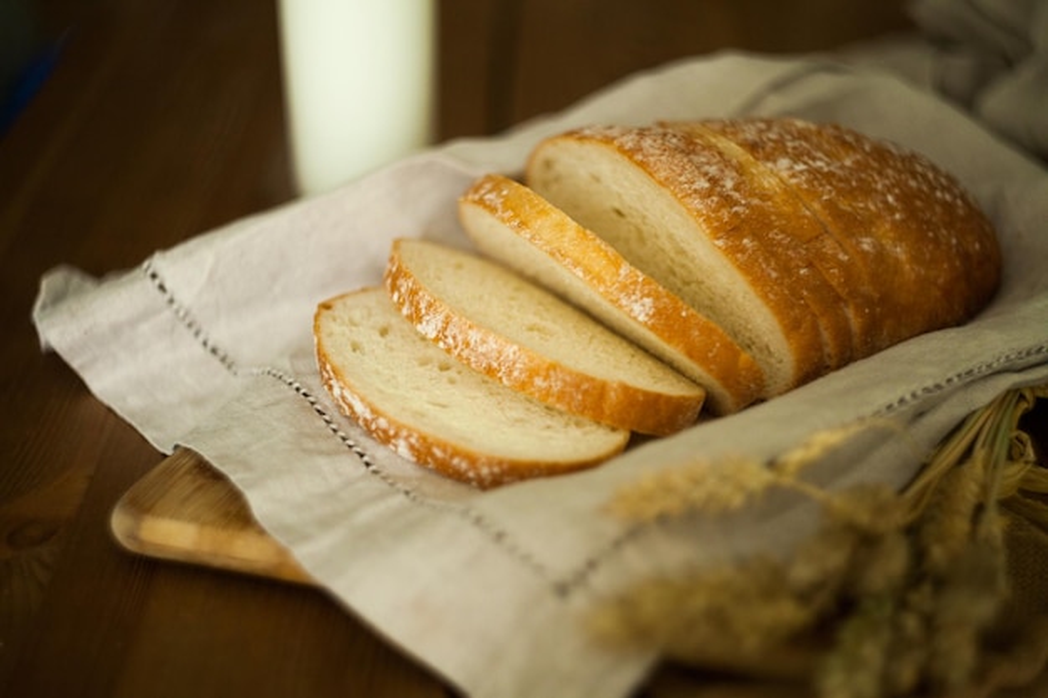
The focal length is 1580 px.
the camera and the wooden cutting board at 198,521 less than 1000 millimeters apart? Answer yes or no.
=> yes
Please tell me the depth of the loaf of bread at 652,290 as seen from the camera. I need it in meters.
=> 0.545 meters
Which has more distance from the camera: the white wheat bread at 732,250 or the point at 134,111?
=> the point at 134,111
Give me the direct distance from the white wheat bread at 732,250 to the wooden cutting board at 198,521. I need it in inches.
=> 8.0 inches
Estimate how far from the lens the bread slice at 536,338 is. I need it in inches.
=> 21.9 inches
